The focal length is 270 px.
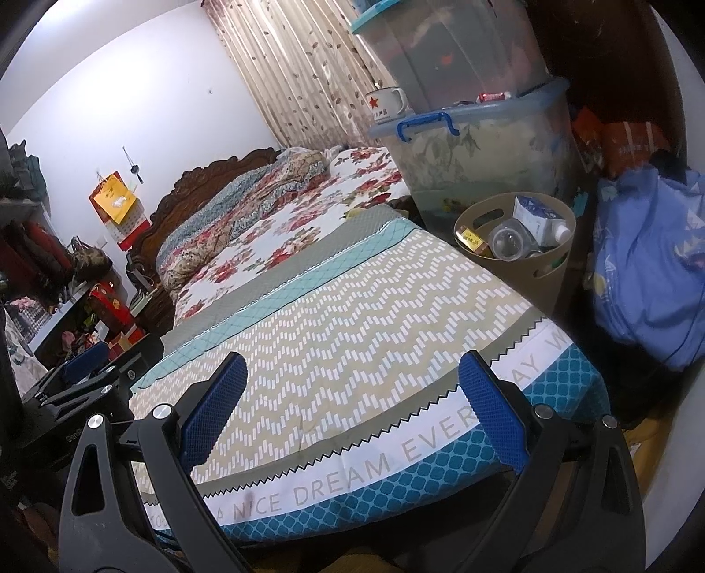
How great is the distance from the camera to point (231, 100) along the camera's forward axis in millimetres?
2015

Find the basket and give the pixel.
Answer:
(550,271)

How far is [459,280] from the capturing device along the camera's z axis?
12.72 inches

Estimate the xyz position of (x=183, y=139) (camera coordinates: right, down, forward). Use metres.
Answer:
(-1.557, -1.319, 1.887)

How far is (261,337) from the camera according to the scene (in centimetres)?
42.2

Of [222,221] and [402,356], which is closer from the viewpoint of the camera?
[402,356]

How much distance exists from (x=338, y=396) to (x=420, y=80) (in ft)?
2.17

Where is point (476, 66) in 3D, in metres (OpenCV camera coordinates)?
(0.252, -0.440, 0.377)

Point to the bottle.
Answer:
(506, 243)

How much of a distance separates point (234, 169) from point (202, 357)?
2285mm

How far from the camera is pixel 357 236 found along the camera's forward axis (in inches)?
23.04

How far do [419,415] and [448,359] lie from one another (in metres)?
0.06

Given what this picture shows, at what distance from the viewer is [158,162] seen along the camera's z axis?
180.9 cm

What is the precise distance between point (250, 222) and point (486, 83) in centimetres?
146.9

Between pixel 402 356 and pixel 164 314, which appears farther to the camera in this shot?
pixel 164 314

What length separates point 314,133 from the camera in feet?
6.17

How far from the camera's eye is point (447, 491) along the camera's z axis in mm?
152

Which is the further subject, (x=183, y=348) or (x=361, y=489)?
(x=183, y=348)

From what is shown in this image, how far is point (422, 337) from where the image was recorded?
0.938 feet
